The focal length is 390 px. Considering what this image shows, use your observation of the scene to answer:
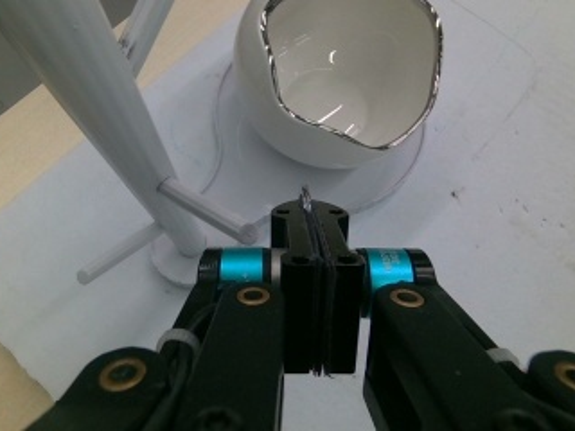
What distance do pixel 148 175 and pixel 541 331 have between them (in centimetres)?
29.6

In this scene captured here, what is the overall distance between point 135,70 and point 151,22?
0.013m

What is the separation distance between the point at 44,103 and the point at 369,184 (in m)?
0.281

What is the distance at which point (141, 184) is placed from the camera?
14.2 centimetres

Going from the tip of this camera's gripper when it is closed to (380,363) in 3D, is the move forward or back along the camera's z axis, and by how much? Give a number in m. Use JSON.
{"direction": "back", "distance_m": 0.041}

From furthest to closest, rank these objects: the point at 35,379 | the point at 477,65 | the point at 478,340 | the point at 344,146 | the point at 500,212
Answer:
the point at 477,65 → the point at 500,212 → the point at 35,379 → the point at 344,146 → the point at 478,340

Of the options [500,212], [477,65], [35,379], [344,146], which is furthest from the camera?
[477,65]

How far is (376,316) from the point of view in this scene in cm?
7.4

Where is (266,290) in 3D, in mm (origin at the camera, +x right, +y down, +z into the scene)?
(-4, 14, 75)

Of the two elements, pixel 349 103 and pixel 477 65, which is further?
pixel 477 65

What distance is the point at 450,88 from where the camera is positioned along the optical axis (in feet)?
1.132

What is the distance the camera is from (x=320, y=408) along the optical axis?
257mm

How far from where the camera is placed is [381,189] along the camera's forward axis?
0.297 metres

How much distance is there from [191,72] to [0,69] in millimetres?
1032

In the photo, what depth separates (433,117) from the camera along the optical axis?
334 millimetres

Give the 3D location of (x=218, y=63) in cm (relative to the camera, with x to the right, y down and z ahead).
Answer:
(-5.9, -12.8, 32.7)

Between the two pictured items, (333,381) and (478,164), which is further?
(478,164)

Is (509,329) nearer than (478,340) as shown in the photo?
No

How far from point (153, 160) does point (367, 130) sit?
0.204 meters

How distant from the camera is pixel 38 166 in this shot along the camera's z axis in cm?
30.6

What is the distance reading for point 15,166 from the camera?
30.4 centimetres

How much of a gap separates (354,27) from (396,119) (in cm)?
7.2

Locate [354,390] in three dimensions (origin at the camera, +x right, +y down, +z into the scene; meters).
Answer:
(0.045, 0.118, 0.263)

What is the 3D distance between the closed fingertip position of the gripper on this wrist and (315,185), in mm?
181

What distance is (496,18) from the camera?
0.375 m

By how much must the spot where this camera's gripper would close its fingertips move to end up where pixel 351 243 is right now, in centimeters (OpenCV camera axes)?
(4.3, 1.3, 18.0)

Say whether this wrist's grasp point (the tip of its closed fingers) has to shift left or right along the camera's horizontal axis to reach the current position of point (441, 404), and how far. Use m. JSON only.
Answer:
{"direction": "right", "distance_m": 0.016}
